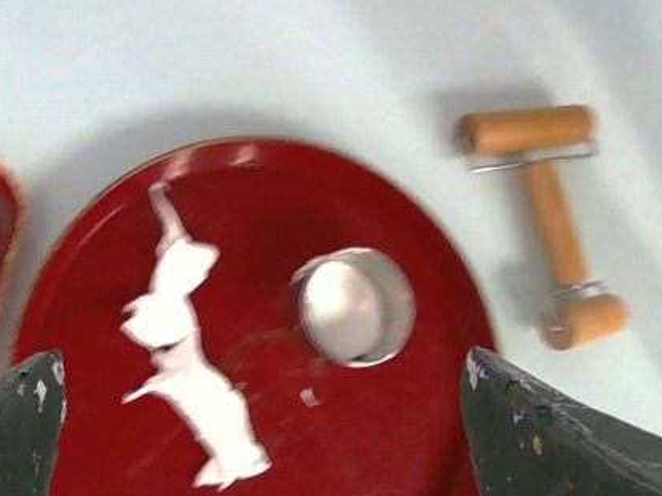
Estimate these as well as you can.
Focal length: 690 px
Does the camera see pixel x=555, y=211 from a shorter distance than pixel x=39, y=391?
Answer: no
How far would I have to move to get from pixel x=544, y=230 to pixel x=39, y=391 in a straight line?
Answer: 43.3 cm
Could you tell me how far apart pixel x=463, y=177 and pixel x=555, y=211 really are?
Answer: 6.8 cm
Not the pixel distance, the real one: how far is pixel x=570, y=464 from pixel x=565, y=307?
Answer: 40.4 cm
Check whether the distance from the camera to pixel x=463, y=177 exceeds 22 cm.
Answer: yes
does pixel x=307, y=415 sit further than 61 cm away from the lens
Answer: no
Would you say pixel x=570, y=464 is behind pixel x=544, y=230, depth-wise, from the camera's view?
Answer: no
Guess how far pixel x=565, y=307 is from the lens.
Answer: 48.0 cm
